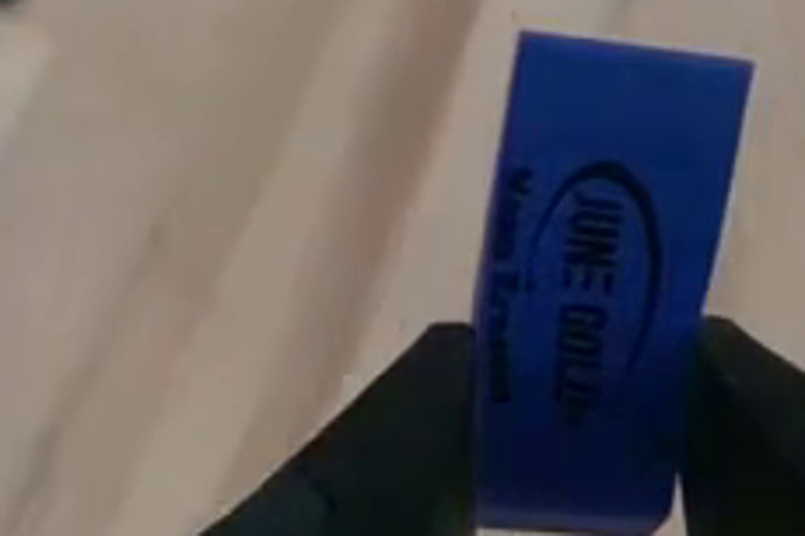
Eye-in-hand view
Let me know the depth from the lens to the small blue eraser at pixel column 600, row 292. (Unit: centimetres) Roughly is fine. 10 centimeters
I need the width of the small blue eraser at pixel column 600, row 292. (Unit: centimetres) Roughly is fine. 2 centimeters
